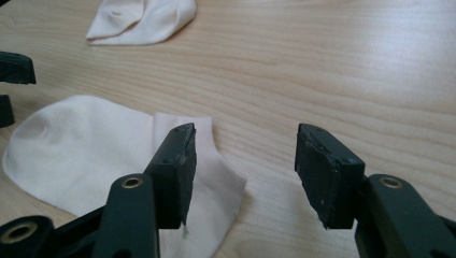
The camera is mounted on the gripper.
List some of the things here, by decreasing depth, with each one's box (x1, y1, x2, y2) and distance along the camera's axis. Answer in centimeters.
1. white sock: [86, 0, 196, 45]; 24.8 cm
2. white sock: [3, 96, 246, 258]; 16.6 cm

